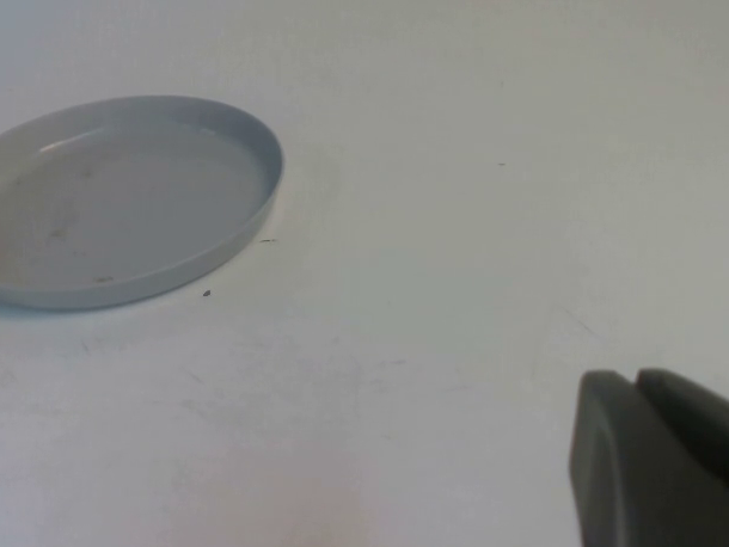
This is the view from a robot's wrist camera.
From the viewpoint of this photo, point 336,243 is 36 cm away.
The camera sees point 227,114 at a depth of 45 cm.
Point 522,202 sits 38 cm from the camera.
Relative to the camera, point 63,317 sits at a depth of 32 cm.
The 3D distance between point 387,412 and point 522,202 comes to 16 cm.
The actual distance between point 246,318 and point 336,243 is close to 7 cm.
